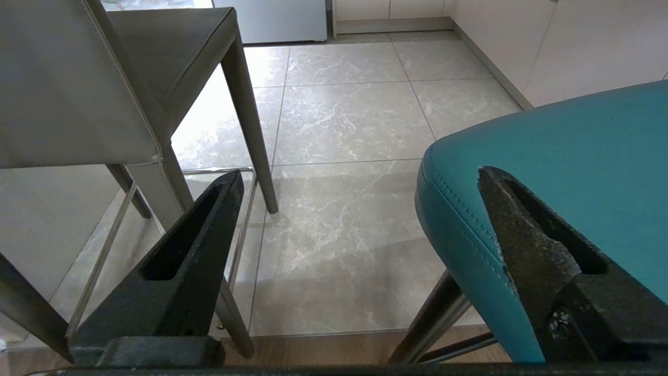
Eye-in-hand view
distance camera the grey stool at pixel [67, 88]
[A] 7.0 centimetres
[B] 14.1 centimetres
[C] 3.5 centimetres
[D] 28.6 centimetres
[D] 28.6 centimetres
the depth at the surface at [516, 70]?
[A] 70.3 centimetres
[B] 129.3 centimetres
[B] 129.3 centimetres
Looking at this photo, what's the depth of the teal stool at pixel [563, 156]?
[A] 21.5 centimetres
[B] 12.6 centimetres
[A] 21.5 centimetres
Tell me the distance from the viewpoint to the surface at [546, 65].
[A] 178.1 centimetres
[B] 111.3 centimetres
[B] 111.3 centimetres
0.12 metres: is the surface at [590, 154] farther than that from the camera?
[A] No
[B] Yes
[B] Yes
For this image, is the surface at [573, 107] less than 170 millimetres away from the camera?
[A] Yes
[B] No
[B] No
